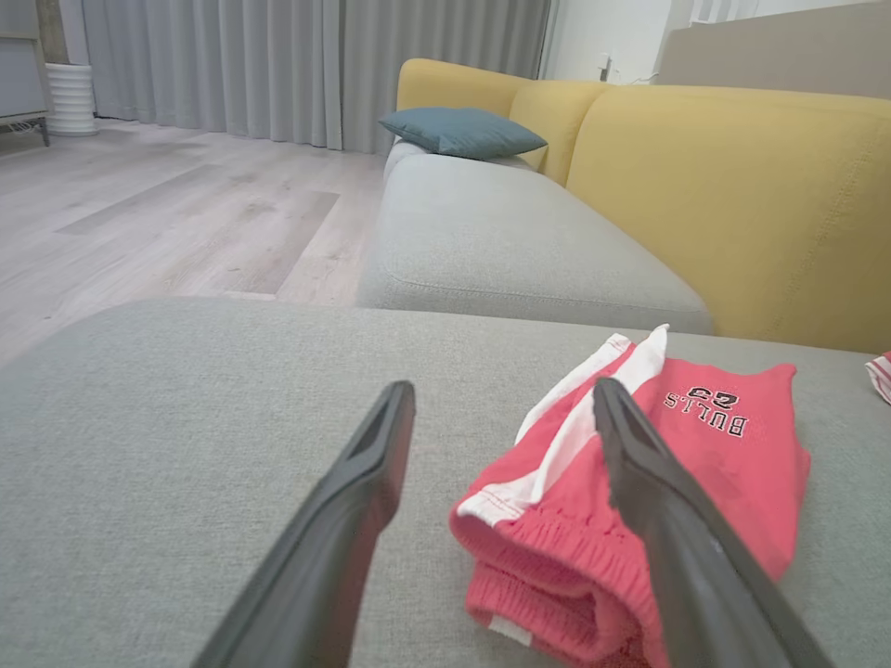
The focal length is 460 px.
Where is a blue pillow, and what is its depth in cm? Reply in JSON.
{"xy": [462, 132], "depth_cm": 158.0}
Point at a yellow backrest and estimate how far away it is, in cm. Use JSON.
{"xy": [780, 203], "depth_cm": 67.3}
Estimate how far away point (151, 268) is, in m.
1.220
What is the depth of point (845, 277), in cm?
64.3
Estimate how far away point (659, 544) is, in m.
0.073
